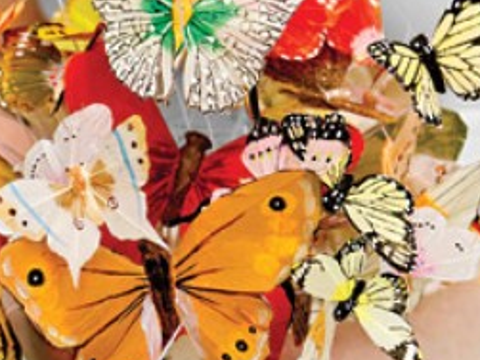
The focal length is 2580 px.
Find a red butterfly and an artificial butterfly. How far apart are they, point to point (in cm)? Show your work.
Red butterfly: pixel (165, 156), depth ≈ 118.8 cm
Artificial butterfly: pixel (173, 284), depth ≈ 116.4 cm
Offset in the image plane ≈ 5.9 cm
Depth offset = 118.8 − 116.4 = 2.4 cm
Total distance = √(offset in the image plane² + depth offset²) = √(5.9² + 2.4²) = 6.4 cm
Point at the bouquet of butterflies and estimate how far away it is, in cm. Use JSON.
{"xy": [155, 207], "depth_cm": 119.3}
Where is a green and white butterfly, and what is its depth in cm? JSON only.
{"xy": [186, 31], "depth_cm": 112.6}
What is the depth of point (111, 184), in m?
1.142
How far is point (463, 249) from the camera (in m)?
1.173
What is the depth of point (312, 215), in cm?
114.0
